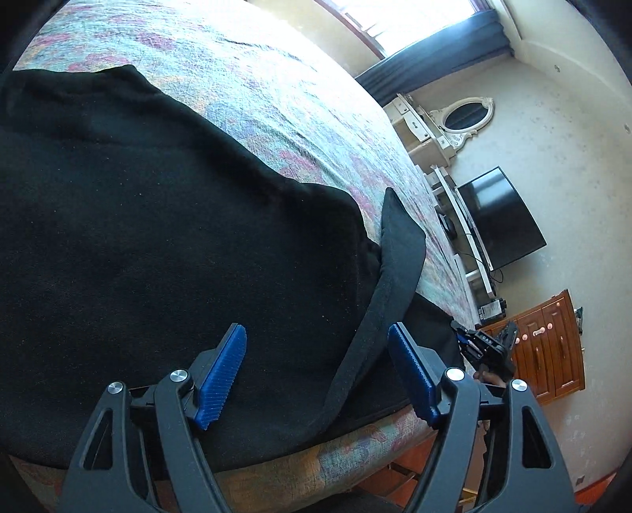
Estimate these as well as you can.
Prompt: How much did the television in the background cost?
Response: I can't tell its price from the photo.

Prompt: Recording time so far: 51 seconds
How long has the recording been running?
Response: It has been running for 51 seconds.

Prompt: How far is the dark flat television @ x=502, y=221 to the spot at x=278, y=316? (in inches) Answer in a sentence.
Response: The distance is about 77 inches.

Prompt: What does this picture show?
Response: It shows grippers with blue pads near a black piece of fabric laid out on a bed in a bedroom.

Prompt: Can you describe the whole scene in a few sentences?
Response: A large piece of black fabric, which looks like a garment, is spread over a bed with a pastel patterned cover. Two dark gripper fingers with blue pads reach in from the bottom of the view. In the tilted background are a flat-screen television, an oval mirror, a wooden cabinet and a window with a dark curtain.

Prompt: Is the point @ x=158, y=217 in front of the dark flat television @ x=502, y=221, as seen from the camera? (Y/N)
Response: Y.

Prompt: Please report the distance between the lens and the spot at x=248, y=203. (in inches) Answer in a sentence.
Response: It's about 6 inches away.

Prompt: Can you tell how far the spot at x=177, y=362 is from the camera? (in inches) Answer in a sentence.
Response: The depth is 4 inches.

